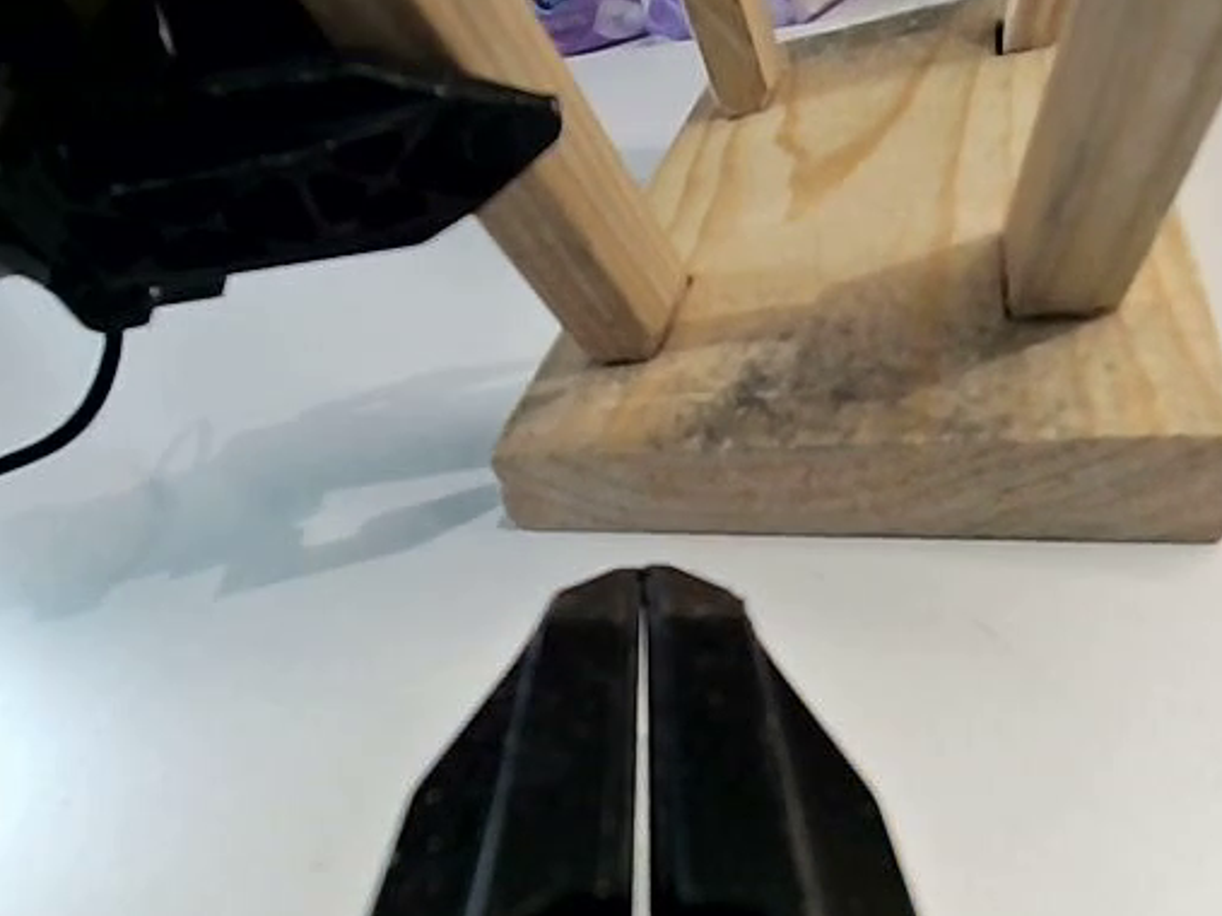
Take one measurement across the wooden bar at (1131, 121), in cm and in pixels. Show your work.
Actual size: about 2.4 cm
Edge pixels: (1048, 83), (1195, 151)
Size in the image = sqrt((1195 - 1048)^2 + (151 - 83)^2) = 162 px
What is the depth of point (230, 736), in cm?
16.5
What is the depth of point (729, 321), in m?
0.169
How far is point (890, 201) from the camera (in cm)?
18.2
